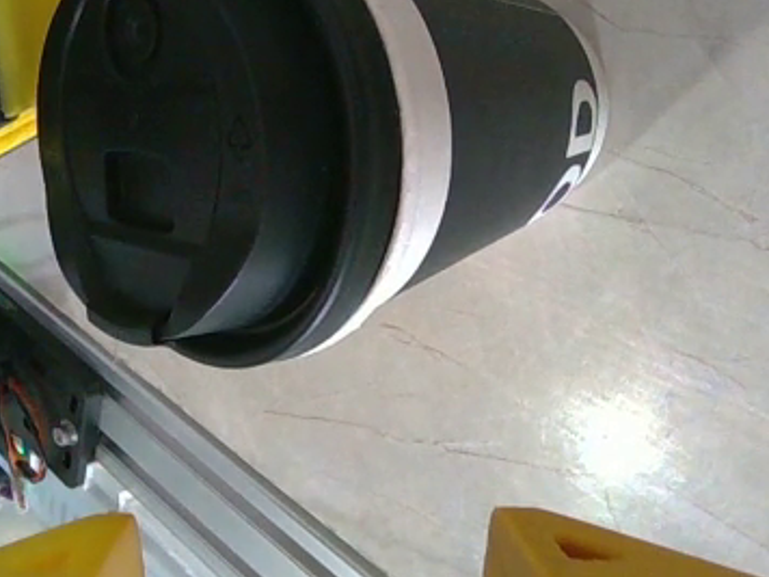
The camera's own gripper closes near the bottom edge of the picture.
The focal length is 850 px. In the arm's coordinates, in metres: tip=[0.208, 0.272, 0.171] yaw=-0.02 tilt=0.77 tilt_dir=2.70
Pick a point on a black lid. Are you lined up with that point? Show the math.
Black lid: at (223, 137)
Going straight down, the gripper lands at: (734, 291)
Offset right in the picture ~ -0.043 m
Offset up in the picture ~ 0.043 m
Picture right, in the arm's axes = (cos(yaw), sin(yaw)) = (cos(-0.02), sin(-0.02)) = (1.000, -0.020)
Picture up, in the arm's axes = (-sin(yaw), cos(yaw)) = (0.020, 1.000)
Move = offset right * picture right + offset up * picture up = -0.043 * (1.000, -0.020) + 0.043 * (0.020, 1.000) = (-0.042, 0.044) m
Target = tip + move = (0.208, 0.272) + (-0.042, 0.044) = (0.166, 0.316) m
Length of the move = sqrt((-0.042)**2 + 0.044**2) = 0.061 m
Lined up (within 0.02 m)? 0.061 >= 0.02, so no
